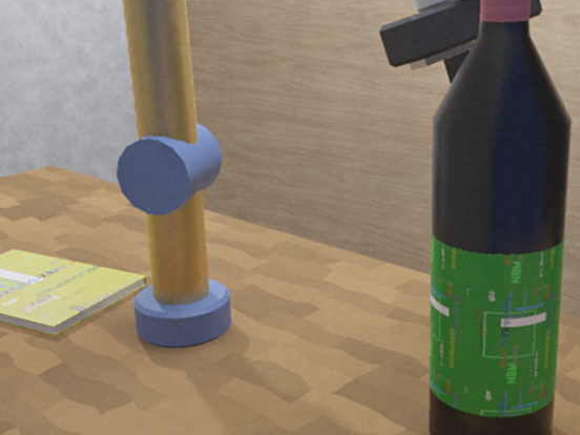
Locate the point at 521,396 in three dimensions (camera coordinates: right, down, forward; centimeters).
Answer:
(15.3, 11.8, 56.0)

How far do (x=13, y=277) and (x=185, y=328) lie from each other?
25.8 centimetres

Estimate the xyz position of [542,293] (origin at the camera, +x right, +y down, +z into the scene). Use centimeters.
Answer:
(16.2, 4.9, 54.1)

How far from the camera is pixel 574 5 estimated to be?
3.287 ft

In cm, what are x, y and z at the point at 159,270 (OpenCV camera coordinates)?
(-11.6, 4.7, 76.4)

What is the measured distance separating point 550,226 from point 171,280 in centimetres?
35.9

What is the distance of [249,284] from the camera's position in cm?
89.9

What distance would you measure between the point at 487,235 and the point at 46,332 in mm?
458

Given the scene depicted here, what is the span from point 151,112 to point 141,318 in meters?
0.187

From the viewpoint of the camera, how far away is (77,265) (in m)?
0.943

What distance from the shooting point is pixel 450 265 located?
0.549 metres

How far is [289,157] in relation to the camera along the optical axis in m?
1.414

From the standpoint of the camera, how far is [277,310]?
0.833 m

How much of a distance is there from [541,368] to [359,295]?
31.4 cm

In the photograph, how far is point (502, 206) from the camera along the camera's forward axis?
51.8cm

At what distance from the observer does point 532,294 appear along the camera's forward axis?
1.765 ft

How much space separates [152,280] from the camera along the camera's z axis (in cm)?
77.9
